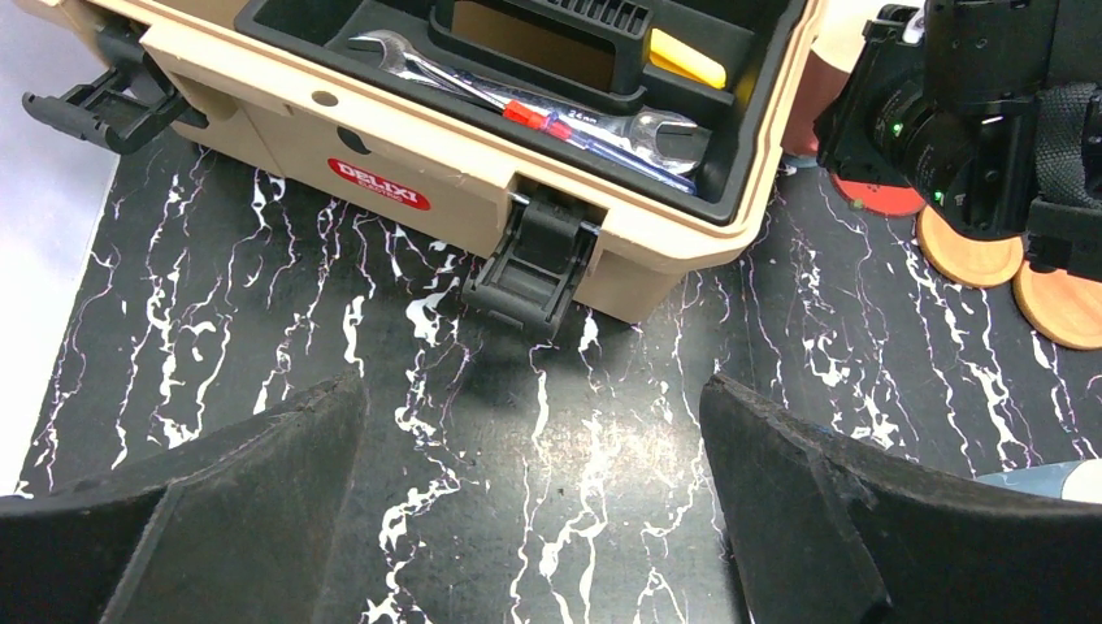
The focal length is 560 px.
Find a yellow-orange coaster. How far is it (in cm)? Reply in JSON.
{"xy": [977, 263], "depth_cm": 47.0}
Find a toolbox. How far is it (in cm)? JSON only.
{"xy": [269, 77], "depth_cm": 28.3}
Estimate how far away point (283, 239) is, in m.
0.440
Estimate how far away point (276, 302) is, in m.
0.422
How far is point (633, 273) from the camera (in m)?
0.345
